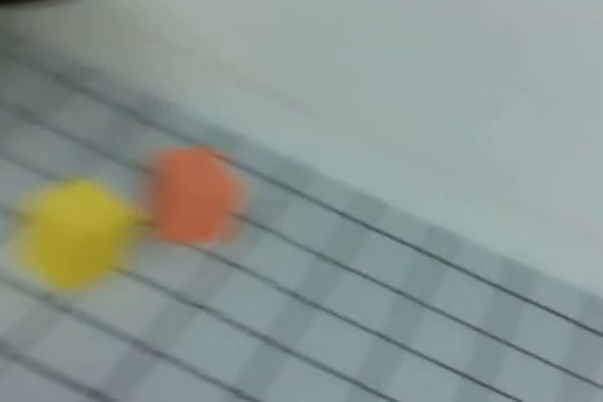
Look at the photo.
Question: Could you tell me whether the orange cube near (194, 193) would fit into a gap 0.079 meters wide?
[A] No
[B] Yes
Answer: [B] Yes

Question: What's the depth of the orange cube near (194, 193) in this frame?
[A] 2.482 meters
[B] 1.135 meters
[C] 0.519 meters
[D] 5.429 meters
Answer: [C] 0.519 meters

